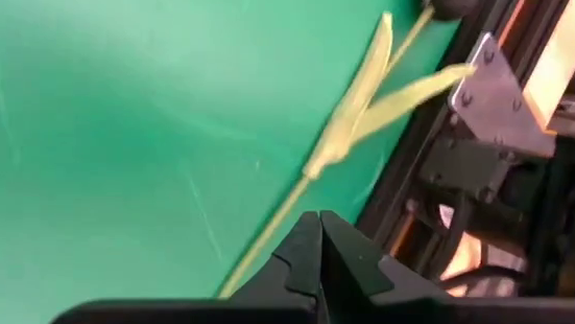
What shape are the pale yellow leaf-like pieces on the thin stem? They are long and narrow, tapering toward their tips.
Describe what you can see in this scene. A thin, pale yellow stem with leaf-like pieces lies across a green surface. A dark frame with metal plates and bolts runs along the right side, and black gripper parts show at the bottom.
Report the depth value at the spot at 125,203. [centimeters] 14.2 centimetres
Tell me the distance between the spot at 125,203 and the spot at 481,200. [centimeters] 17.1 centimetres
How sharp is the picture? The picture is fairly blurry, with soft edges and little fine detail.
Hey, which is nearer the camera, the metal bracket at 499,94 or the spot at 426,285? the spot at 426,285
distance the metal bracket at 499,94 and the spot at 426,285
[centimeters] 21.8 centimetres
